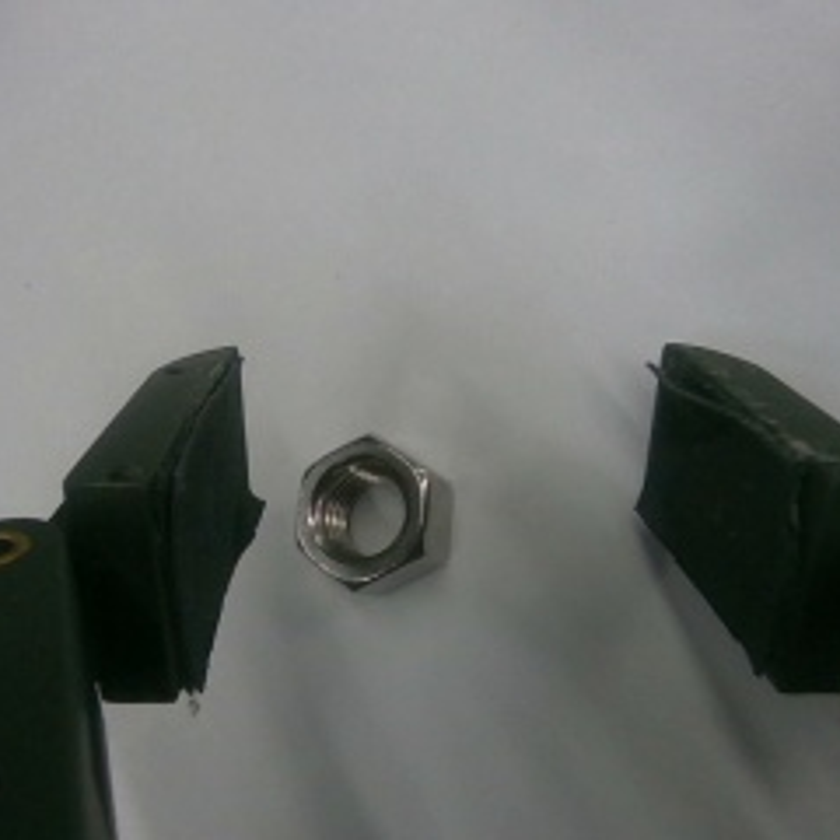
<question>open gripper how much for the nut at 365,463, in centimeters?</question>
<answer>2.2 centimeters</answer>
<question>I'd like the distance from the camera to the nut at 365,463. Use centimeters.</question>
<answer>10.9 centimeters</answer>
